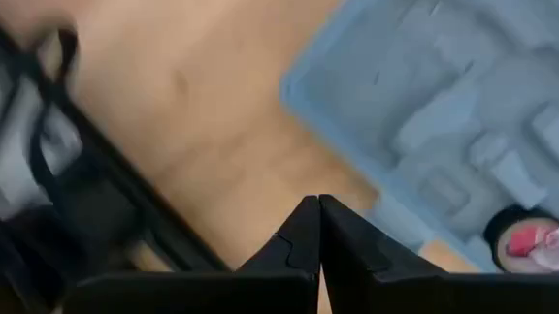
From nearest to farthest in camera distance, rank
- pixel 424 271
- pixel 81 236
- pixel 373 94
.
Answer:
pixel 424 271 → pixel 81 236 → pixel 373 94

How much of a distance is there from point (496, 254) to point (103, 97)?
0.269 meters

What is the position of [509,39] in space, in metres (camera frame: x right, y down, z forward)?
(0.125, -0.064, 0.169)

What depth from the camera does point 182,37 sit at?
0.181 metres

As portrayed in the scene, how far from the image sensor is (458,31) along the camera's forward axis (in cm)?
16.9

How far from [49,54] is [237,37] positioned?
0.116m

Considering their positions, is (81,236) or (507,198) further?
(507,198)

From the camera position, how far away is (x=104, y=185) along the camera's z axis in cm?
18.5

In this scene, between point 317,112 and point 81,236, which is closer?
point 81,236

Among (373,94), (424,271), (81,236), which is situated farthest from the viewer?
(373,94)

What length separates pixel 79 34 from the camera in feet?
0.603

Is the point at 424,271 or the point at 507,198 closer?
the point at 424,271

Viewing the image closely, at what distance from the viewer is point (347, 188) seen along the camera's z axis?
0.201 m

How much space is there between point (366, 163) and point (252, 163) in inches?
2.80

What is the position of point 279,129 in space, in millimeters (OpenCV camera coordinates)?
(0, -17, 193)

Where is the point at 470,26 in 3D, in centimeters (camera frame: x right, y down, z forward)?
(10.4, -7.1, 16.8)

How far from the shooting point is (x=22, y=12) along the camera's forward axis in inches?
7.18

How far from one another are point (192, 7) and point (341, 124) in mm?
109

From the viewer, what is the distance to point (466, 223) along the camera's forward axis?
202 millimetres

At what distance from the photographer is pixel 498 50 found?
0.171 m

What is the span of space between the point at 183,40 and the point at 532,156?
218 millimetres

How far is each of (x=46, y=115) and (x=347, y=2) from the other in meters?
0.183

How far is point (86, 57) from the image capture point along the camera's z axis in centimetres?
18.8
